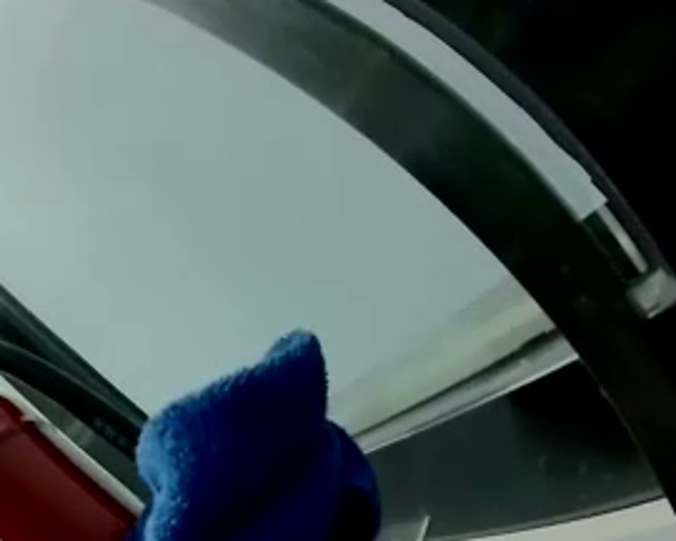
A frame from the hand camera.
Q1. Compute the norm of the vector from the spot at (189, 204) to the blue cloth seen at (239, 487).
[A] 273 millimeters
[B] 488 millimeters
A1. A

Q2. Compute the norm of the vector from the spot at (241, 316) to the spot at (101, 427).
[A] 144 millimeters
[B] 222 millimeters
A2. B

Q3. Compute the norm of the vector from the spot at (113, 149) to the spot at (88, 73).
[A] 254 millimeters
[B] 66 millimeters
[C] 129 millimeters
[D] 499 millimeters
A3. B

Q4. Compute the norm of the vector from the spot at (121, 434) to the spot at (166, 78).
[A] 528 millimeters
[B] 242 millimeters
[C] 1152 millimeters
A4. B

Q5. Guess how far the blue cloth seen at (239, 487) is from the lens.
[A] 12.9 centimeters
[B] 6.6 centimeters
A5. B

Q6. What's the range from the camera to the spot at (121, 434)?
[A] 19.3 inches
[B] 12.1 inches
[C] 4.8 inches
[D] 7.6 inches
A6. C

